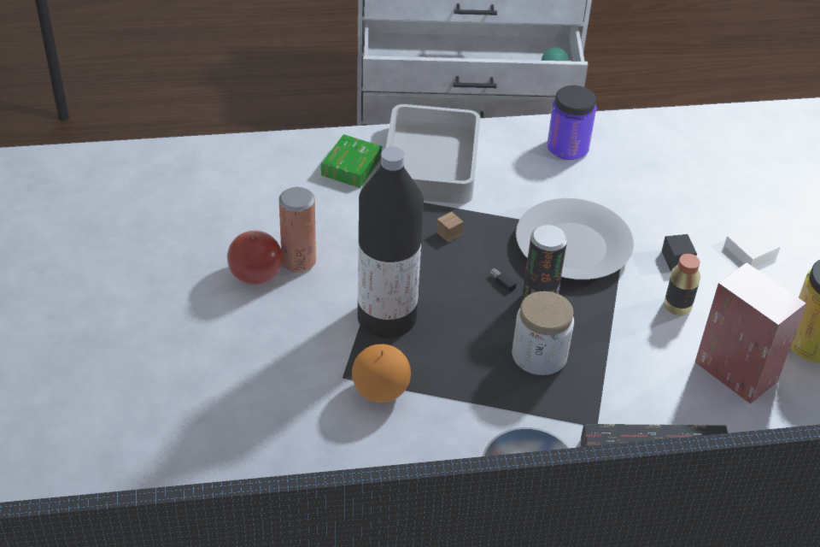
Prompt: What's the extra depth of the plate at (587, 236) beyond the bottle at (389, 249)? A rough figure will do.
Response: 0.3 meters

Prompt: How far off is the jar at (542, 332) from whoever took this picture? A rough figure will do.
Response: 1.8 meters

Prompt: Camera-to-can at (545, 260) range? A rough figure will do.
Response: 1.8 meters

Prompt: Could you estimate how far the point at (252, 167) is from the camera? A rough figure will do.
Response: 2.1 meters

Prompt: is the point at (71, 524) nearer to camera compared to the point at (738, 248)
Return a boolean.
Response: true

